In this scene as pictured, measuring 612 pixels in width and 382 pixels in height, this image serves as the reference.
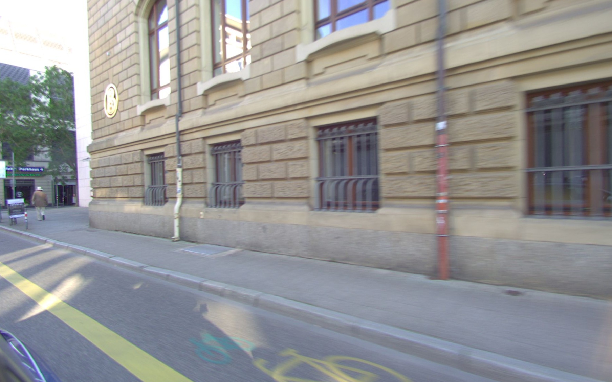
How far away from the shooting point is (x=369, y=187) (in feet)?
20.3

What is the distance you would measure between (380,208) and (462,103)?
212cm

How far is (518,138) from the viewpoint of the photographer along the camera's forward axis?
450cm

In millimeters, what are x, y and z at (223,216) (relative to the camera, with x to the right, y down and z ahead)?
(-1997, 603, 8158)

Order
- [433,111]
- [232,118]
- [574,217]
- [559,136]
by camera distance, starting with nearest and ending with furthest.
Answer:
[574,217], [559,136], [433,111], [232,118]

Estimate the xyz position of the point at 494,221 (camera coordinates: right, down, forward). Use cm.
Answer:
(251, 39, 456)

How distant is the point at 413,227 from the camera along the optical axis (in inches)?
206

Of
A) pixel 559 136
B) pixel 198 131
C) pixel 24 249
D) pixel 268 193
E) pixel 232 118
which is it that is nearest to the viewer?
pixel 559 136

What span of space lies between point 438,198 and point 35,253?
10202 mm

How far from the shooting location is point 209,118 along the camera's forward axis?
27.6 feet

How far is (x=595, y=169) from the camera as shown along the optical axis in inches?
167

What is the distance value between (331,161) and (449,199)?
2825 millimetres

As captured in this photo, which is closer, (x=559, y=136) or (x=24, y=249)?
(x=559, y=136)

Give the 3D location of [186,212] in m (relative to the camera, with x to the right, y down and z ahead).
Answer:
(-3.32, 0.57, 9.26)

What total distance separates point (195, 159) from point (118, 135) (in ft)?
16.7

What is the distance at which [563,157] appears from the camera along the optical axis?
4.37 m

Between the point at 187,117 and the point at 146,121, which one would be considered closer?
the point at 187,117

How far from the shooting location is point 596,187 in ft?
14.0

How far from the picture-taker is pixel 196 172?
898cm

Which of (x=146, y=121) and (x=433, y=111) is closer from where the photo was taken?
(x=433, y=111)

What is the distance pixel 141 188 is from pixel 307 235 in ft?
23.2

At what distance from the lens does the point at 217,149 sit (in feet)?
29.4

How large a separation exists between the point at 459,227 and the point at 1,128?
3779cm
